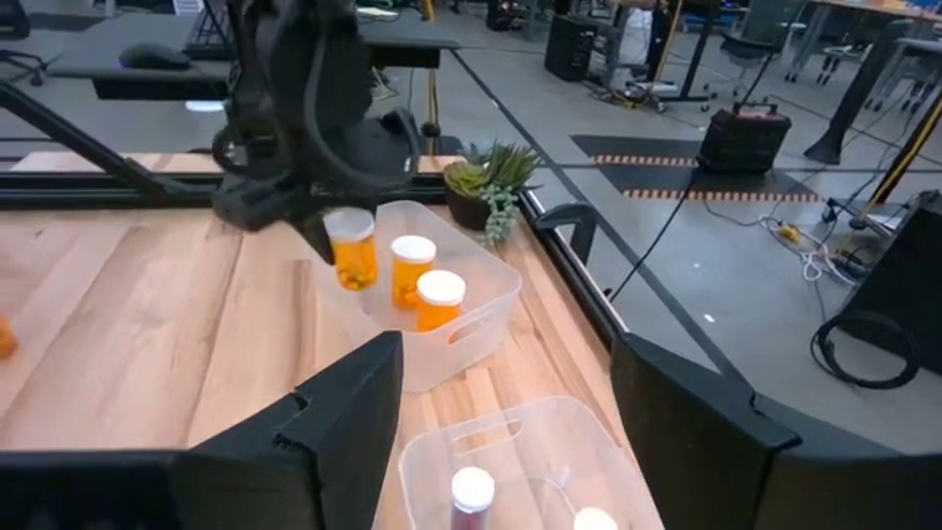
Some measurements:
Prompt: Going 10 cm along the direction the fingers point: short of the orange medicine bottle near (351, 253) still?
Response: yes

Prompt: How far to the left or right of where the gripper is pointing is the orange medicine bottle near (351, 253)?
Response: 11.3 cm to the left

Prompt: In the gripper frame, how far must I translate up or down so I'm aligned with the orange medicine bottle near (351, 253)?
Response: 8.1 cm down

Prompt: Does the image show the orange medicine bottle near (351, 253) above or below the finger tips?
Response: above

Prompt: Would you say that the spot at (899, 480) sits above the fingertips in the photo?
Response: no

